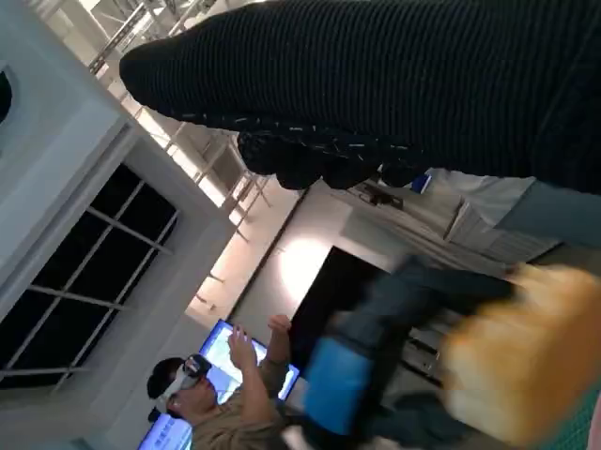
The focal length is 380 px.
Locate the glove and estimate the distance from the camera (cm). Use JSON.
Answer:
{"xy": [376, 84], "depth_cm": 7.3}

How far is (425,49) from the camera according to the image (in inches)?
2.72

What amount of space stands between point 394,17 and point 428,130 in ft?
0.074

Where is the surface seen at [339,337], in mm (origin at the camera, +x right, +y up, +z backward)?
(21, -60, -196)

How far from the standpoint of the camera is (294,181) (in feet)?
0.451

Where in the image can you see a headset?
(195, 367)

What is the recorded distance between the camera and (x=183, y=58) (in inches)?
3.31

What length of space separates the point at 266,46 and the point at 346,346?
15.6 centimetres

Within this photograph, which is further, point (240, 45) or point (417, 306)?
point (417, 306)

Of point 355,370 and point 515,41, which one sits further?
point 355,370

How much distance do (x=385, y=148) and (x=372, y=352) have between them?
14.3 centimetres

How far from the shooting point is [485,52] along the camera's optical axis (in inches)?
2.57

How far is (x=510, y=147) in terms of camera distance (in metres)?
0.068

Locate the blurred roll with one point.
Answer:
[526,356]

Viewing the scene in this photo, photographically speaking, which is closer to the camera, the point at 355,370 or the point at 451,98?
the point at 451,98

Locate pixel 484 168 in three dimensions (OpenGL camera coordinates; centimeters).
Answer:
(3.6, 1.1, -7.2)

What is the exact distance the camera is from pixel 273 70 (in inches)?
3.10

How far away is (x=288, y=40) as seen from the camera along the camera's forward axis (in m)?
0.077

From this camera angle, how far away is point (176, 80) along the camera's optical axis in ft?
0.281

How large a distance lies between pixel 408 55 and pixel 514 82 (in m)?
0.019
